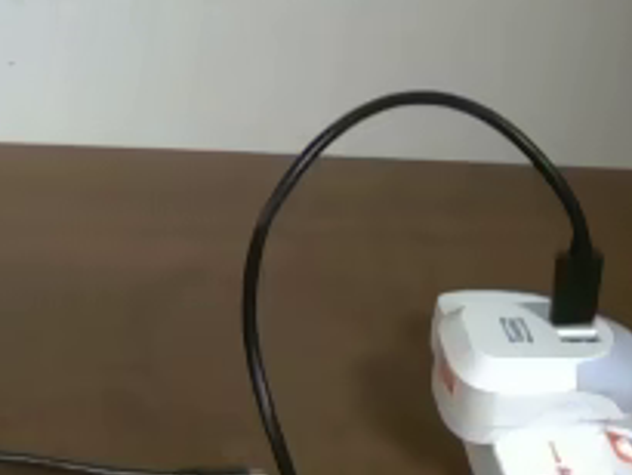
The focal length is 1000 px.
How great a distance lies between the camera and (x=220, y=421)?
39.3 cm

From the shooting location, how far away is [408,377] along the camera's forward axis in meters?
0.43

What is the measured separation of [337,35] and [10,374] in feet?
0.99

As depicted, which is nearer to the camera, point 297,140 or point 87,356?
point 87,356

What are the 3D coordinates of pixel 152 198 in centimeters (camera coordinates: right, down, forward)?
(-9.4, -2.2, 56.3)

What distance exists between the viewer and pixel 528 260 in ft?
1.79

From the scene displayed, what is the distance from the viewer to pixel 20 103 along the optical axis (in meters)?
0.60

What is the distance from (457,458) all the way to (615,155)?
336mm

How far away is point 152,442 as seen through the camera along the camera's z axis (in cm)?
37.6

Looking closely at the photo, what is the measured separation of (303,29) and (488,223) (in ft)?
0.52

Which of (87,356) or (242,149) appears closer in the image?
(87,356)

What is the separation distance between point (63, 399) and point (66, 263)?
112mm

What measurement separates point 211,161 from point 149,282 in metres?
0.15

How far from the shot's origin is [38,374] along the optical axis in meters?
0.41

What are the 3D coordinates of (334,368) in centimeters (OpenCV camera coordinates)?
(0.7, 5.7, 43.4)

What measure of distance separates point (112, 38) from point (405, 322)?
25.3 centimetres

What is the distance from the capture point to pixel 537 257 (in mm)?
547

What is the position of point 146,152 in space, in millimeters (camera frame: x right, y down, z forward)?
(-107, -53, 620)

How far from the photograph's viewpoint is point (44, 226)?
519mm

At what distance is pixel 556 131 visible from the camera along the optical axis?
2.138 feet
